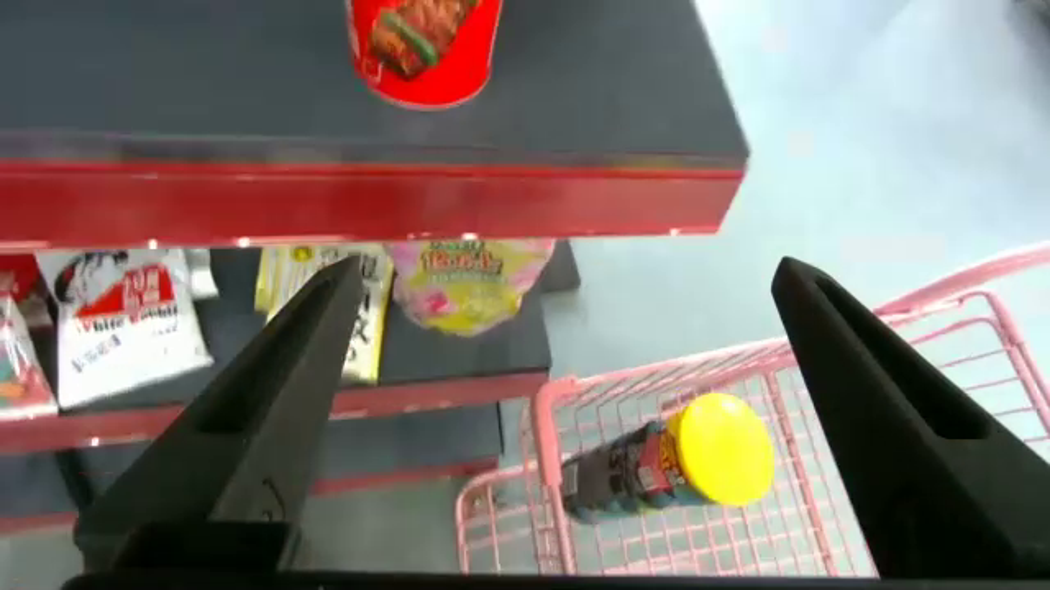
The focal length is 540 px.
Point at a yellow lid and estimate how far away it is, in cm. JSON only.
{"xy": [719, 433], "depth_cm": 33.5}
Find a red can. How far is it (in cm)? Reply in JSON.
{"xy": [420, 40], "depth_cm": 20.4}
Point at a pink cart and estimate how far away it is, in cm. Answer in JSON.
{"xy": [793, 535], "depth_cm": 112.3}
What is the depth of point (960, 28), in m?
2.107
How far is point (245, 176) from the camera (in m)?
0.215
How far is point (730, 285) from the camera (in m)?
1.412
